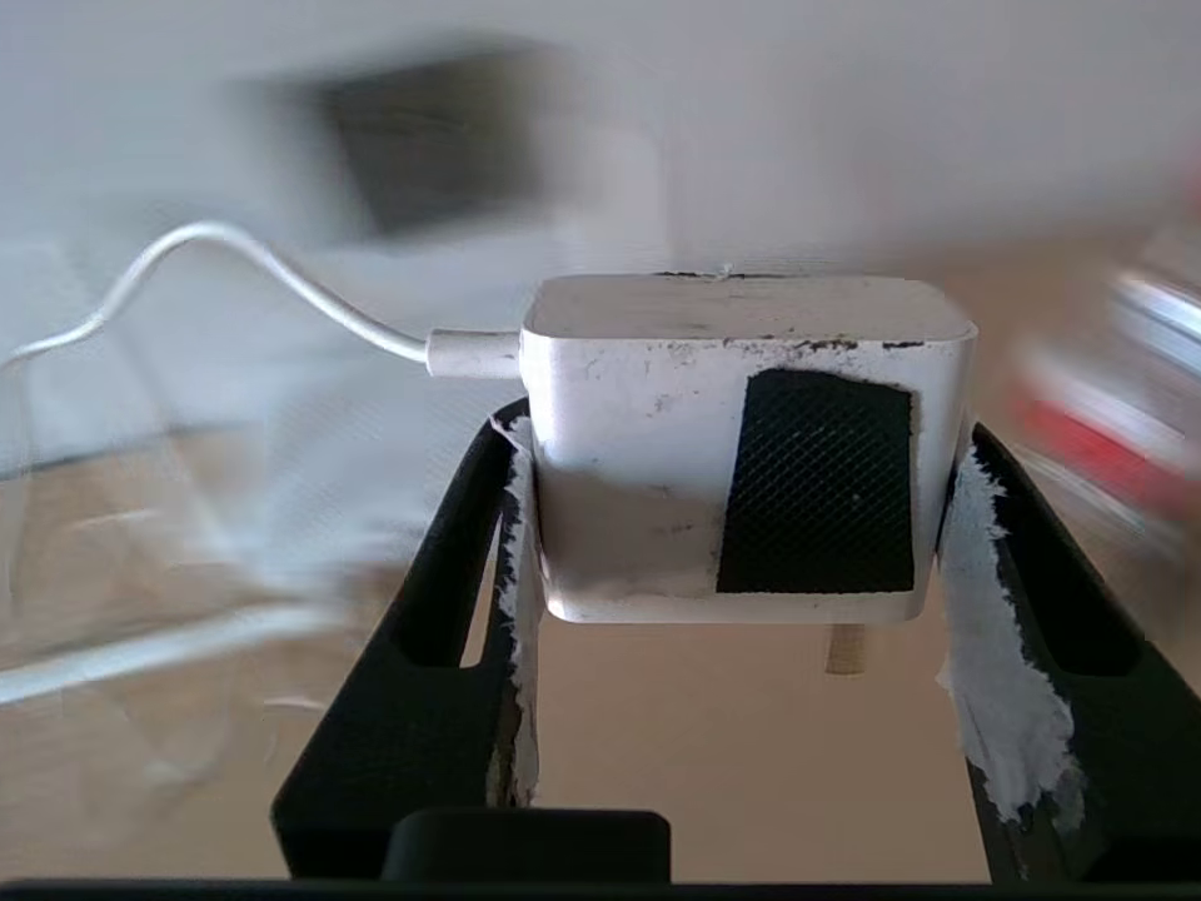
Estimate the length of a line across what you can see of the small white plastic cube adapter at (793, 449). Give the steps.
Real size ≈ 5.9 cm
Edge pixels: (536, 449), (960, 449)
Apparent size = 960 - 536 = 424 px
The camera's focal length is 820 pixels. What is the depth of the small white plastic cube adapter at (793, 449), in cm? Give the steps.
Depth = focal length * real size / apparent size = 820 * 5.9 / 424 = 11.4 cm
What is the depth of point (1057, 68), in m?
0.449
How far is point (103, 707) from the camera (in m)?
0.422
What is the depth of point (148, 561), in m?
0.461
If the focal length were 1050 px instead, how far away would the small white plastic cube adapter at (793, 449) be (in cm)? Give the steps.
Depth = focal length * real size / apparent size = 1050 * 5.9 / 424 = 14.6 cm
